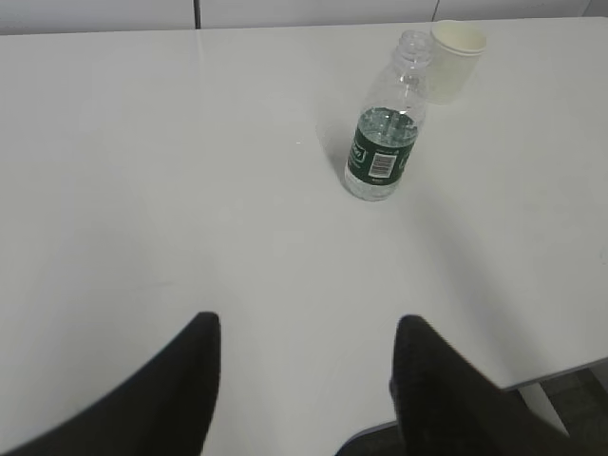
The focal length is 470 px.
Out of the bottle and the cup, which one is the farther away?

The cup

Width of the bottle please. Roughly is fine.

51 mm

